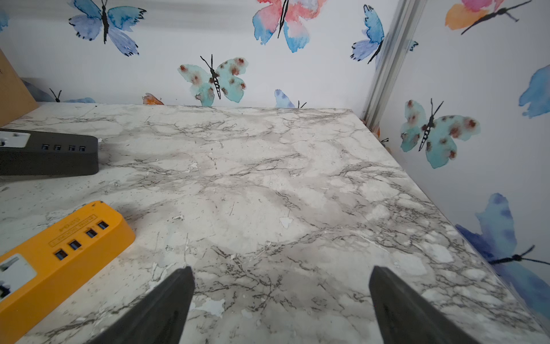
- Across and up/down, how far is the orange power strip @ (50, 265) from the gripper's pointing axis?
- Move 0.178 m left and 0.042 m down.
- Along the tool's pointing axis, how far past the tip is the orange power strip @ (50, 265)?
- About 0.040 m along the axis.
